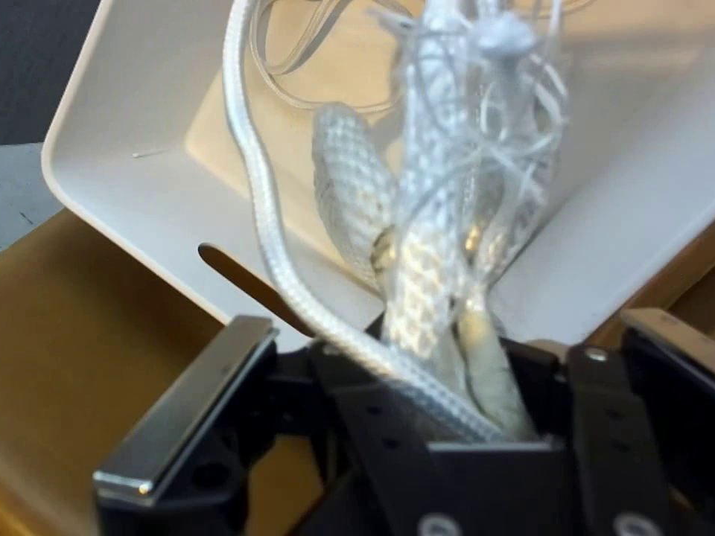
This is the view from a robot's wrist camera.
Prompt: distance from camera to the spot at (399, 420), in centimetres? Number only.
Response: 9.7

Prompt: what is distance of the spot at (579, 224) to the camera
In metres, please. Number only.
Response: 0.349

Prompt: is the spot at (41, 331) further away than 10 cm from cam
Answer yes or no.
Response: Yes

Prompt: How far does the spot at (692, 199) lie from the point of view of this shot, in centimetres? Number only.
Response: 25.7

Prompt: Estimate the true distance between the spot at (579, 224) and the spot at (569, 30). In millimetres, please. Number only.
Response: 127

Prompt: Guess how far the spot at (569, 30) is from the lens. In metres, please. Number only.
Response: 0.365

